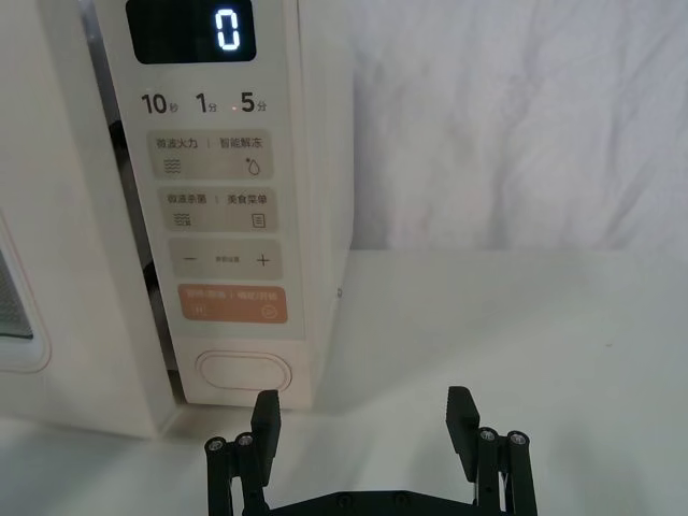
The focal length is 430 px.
### What's the distance from my viewpoint to the button near [244, 371]?
(A) 24 centimetres
(B) 39 centimetres
A

### Can you see whether pixel [620, 282] or pixel [185, 76] is farther from the camera?
(A) pixel [185, 76]
(B) pixel [620, 282]
B

### For this image, determine the depth of pixel [554, 221].
(A) 113 centimetres
(B) 54 centimetres
(C) 12 centimetres
(D) 26 centimetres
B

### Which one is farther, camera-wise: pixel [272, 268] or pixel [479, 296]?
(A) pixel [479, 296]
(B) pixel [272, 268]
A

### Pixel [548, 154] vs pixel [266, 307]: is the first one farther from the camera?
(A) Yes
(B) No
A

### how far is it the button near [244, 371] to pixel [266, 307]
(A) 9 centimetres
(B) 5 centimetres
(C) 17 centimetres
B

